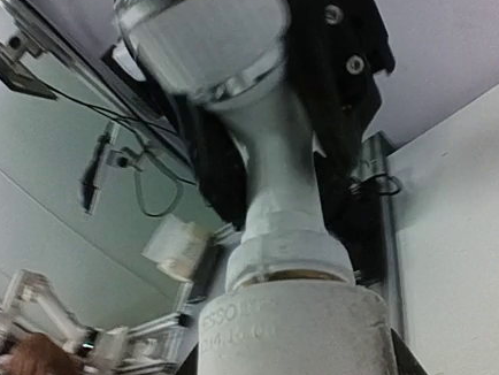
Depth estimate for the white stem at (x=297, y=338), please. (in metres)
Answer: 0.058 m
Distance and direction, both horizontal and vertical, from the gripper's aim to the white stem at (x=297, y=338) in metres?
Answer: left: 0.002 m, up: 0.035 m
